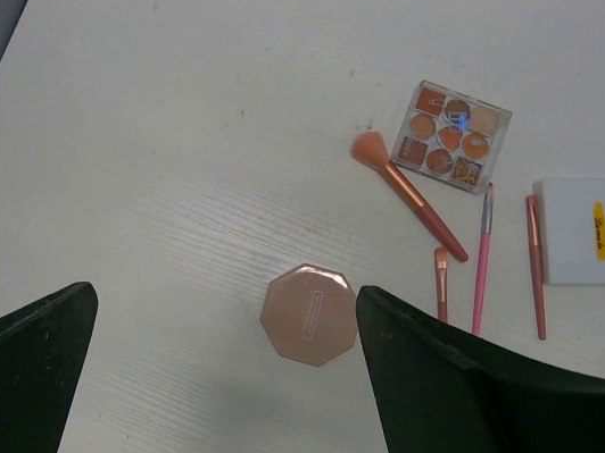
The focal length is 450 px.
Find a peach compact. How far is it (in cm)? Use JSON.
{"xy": [453, 133], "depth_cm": 32.3}
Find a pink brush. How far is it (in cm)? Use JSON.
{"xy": [482, 261], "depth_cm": 31.4}
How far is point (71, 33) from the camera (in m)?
0.34
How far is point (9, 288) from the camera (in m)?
0.32
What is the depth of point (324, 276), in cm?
29.1
